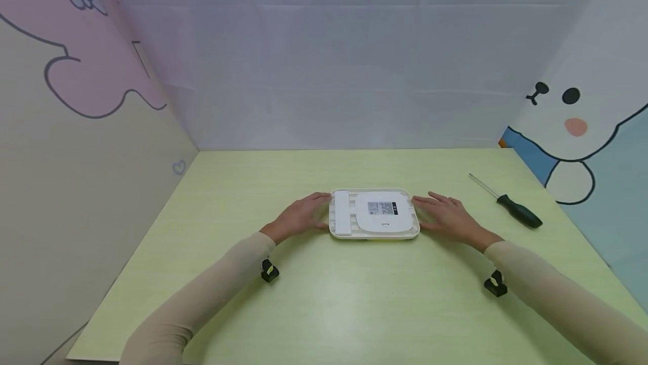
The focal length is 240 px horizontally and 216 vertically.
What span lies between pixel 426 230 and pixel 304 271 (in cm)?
27.6

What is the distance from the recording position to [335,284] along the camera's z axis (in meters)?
0.458

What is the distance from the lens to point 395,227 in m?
0.527

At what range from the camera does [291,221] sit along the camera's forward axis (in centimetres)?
47.7

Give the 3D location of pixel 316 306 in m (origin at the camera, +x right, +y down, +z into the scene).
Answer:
(-0.017, 0.252, 0.444)

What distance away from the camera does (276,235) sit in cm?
45.0

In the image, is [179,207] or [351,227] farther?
[179,207]

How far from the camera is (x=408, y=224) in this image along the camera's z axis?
1.742 ft

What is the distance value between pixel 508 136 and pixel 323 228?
0.624 m

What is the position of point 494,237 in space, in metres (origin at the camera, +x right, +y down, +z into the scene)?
(0.307, 0.111, 0.440)

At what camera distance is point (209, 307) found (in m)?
0.352

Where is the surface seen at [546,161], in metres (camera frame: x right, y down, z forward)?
(0.564, -0.058, 0.616)

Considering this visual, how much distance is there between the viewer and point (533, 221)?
0.524m

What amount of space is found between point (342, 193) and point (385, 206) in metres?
0.112

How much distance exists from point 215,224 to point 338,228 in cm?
31.0

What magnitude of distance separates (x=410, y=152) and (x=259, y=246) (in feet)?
1.634

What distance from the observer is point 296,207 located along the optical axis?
0.521 metres

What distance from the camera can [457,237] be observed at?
0.453 m

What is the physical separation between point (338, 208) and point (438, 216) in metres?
0.216
